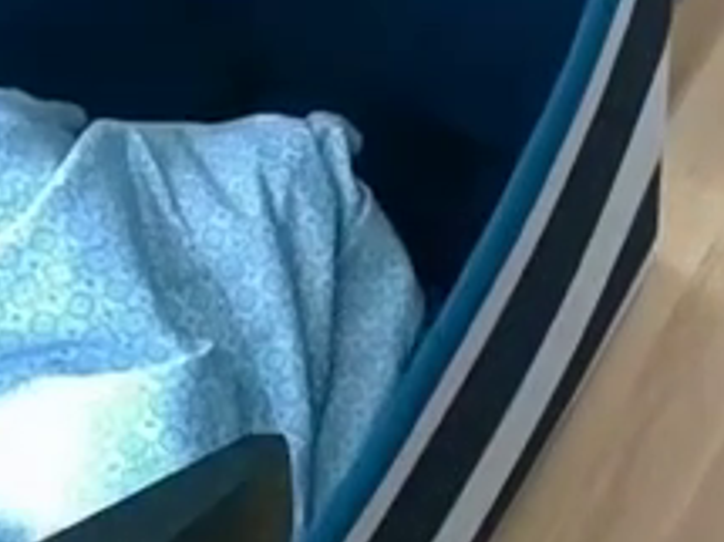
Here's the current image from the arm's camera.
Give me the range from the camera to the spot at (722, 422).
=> about 415 millimeters
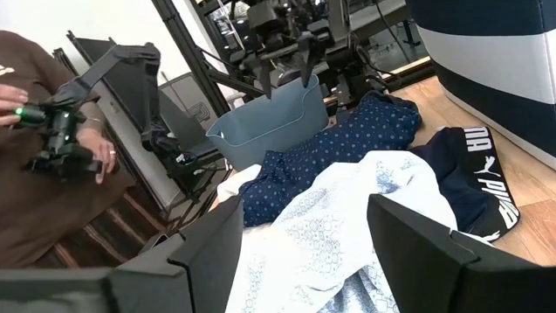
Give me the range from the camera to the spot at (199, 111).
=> about 2549 millimeters
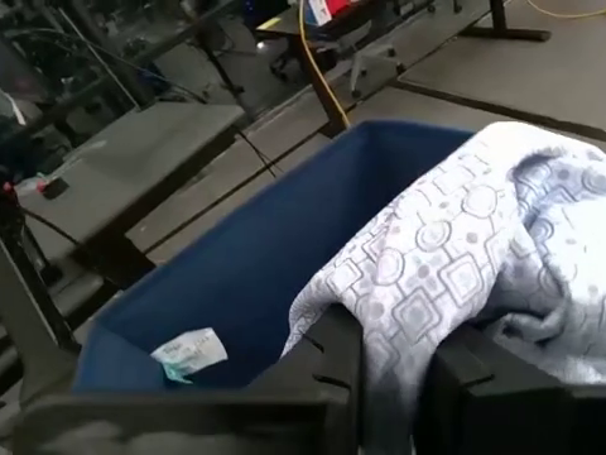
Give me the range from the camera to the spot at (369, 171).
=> about 323 millimeters
